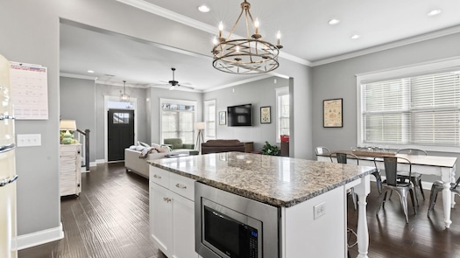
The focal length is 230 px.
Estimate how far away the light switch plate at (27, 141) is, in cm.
244.3
